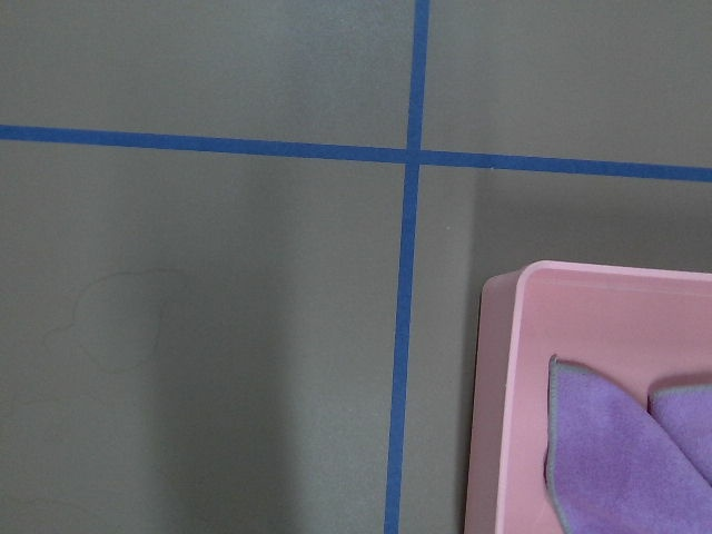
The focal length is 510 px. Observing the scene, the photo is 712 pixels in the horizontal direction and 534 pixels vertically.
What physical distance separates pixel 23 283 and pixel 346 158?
0.240 m

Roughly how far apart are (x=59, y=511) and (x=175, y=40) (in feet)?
1.108

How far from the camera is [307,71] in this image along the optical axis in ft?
1.178

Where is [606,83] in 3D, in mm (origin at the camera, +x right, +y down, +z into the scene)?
(176, -128, 362)

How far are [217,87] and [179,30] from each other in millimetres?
48

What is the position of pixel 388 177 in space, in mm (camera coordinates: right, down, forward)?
(22, -62, 360)

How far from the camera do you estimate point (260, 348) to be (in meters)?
0.358

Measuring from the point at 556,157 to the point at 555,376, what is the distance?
152 mm

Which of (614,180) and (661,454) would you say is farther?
(614,180)

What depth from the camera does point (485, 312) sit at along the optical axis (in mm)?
337

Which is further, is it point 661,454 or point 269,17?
point 269,17

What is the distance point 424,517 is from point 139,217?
0.947 ft

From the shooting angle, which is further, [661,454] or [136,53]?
[136,53]

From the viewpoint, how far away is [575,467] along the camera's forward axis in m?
0.342

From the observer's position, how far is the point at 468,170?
0.361m

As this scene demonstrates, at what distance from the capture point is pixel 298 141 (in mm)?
359

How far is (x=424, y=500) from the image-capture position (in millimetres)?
360

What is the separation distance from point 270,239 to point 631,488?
28.4 centimetres

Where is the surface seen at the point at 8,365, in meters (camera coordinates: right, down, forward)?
(-0.243, 0.070, 0.356)

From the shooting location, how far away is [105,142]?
357 mm

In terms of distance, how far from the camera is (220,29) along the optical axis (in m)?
0.358
